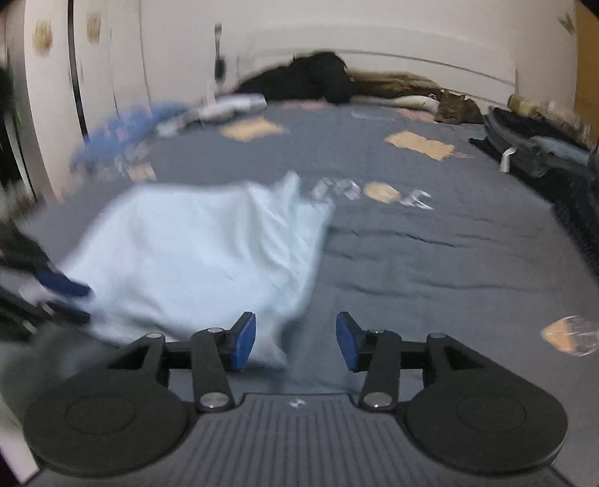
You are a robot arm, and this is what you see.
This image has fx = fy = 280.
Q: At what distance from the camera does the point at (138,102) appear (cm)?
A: 187.1cm
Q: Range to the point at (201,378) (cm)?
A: 6.5cm
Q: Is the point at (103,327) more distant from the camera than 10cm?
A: Yep
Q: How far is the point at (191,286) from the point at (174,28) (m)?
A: 2.379m
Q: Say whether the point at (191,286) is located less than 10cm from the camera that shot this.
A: Nope
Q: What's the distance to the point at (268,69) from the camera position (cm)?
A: 137.9cm
